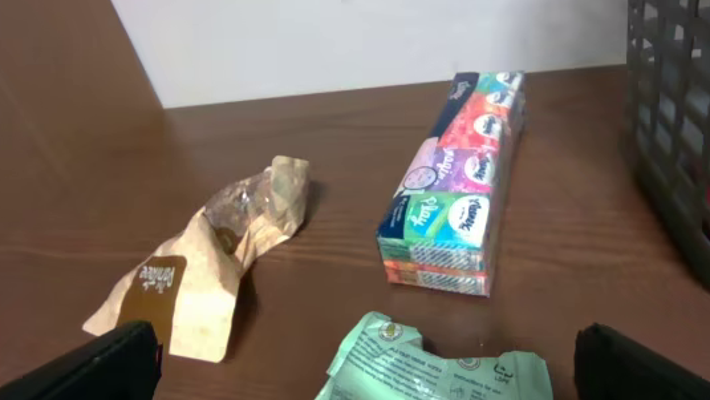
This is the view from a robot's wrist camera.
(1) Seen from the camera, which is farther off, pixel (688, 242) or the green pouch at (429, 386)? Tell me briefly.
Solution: Pixel (688, 242), by depth.
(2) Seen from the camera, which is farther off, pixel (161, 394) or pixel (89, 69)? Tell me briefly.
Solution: Pixel (89, 69), by depth.
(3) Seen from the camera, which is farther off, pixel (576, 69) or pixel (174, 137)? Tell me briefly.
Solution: Pixel (174, 137), by depth.
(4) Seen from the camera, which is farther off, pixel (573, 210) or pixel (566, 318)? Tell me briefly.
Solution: Pixel (573, 210), by depth.
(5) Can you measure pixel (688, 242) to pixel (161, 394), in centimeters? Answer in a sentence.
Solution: It comes to 36.5 cm.
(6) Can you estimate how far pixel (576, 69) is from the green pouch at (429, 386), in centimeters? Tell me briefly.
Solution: approx 49.0 cm
